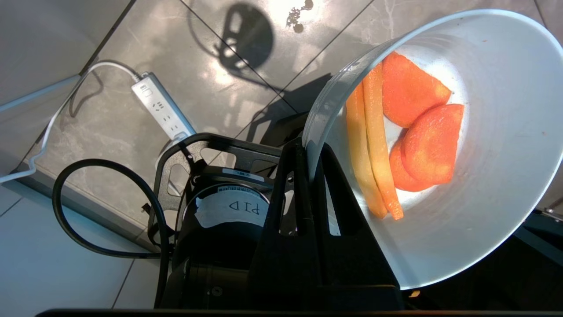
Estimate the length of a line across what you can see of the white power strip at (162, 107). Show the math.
Real size: about 6.4 cm
Opposite edges: (152, 115), (172, 100)
Size in the image = sqrt((172 - 152)^2 + (115 - 100)^2) = 25 px
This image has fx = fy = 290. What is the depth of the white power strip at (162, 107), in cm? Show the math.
Distance = focal length * real size / size in the image = 290 * 6.4 / 25 = 74.2 cm
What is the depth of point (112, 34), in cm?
64.9
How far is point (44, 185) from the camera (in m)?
0.83
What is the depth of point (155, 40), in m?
0.67
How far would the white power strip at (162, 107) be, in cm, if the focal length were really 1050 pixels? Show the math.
Distance = focal length * real size / size in the image = 1050 * 6.4 / 25 = 268.8 cm
